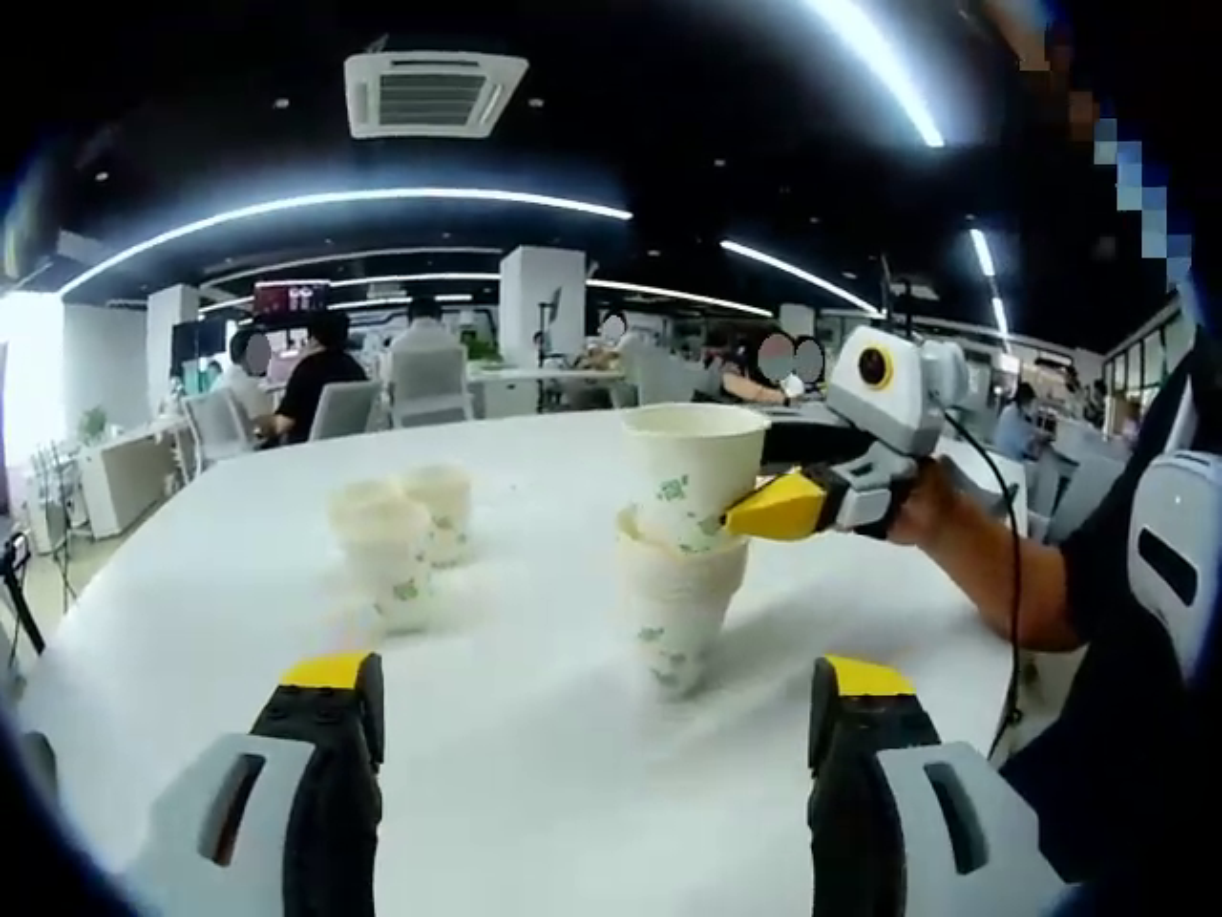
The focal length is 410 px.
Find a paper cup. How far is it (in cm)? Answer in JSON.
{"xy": [697, 453], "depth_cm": 15.7}
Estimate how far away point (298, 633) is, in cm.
23.2
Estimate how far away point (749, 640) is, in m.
0.264
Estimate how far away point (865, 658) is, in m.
0.230
